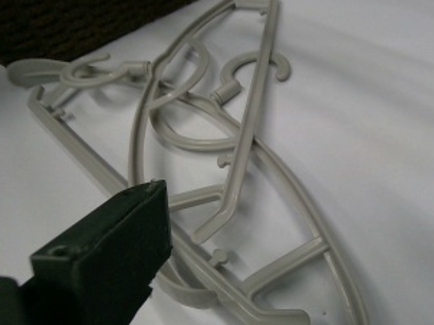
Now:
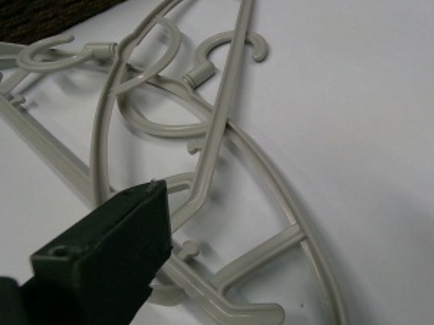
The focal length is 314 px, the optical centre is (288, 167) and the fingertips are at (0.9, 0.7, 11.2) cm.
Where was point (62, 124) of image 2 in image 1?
[98, 136]
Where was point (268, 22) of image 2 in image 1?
[289, 43]
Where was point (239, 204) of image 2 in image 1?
[264, 216]
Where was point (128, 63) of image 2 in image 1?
[160, 81]
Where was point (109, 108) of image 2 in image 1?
[144, 122]
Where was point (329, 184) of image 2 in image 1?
[350, 199]
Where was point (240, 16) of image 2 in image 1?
[264, 37]
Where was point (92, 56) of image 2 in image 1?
[127, 74]
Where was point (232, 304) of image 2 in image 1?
[260, 309]
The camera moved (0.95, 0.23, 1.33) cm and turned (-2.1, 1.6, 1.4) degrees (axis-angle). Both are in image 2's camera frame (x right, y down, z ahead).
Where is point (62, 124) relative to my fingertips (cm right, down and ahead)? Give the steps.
Match in image 1: (98, 136)
Lens distortion: small
Without the rotation = (98, 136) rotated by (2.1, -1.6, -1.4) degrees = (84, 129)
Disparity in x = 84 − 62 = 22 px
Pixels from centre = 84 − 288 = -204 px
Depth = (focal length × move right − pixels from centre × move ahead) / disparity = (314 × 0.95 − (-204) × 1.33) / 22 = (298.3 − (-271.32)) / 22 = 569.62 / 22 = 25.9 cm
Right of the camera ≈ -18.9 cm
Down from the camera ≈ -3.6 cm
From the fingertips = (right, down, depth) − fingertips = (-18.9, -3.6, 25.9) − (0.9, 0.7, 11.2) = (-19.8, -4.3, 14.7) cm
Between the fingers? no
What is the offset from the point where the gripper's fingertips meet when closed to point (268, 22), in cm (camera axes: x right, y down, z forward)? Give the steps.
Match in image 1: (289, 43)
Lens distortion: small
Without the rotation = (289, 43) rotated by (2.1, -1.6, -1.4) degrees = (277, 30)
Disparity in x = 277 − 268 = 9 px, too small to triangulate
Depth ≈ 30.5 cm
Right of the camera ≈ -2.0 cm
Down from the camera ≈ -14.3 cm
From the fingertips = (right, down, depth) − fingertips = (-2.0, -14.3, 30.5) − (0.9, 0.7, 11.2) = (-2.9, -15.0, 19.3) cm
Between the fingers? no
